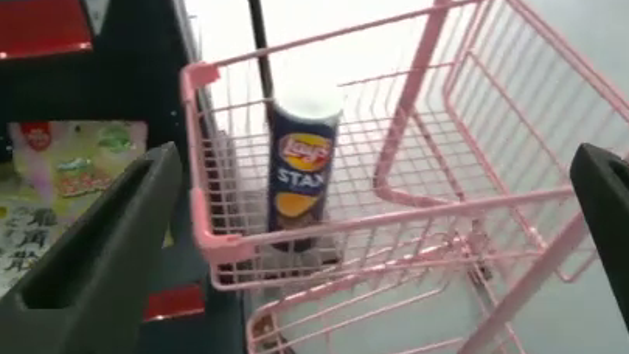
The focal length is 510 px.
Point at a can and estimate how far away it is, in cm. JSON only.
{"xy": [306, 106], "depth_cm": 47.0}
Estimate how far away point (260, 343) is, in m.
1.076
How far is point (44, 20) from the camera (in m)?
0.378
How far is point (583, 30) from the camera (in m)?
2.262
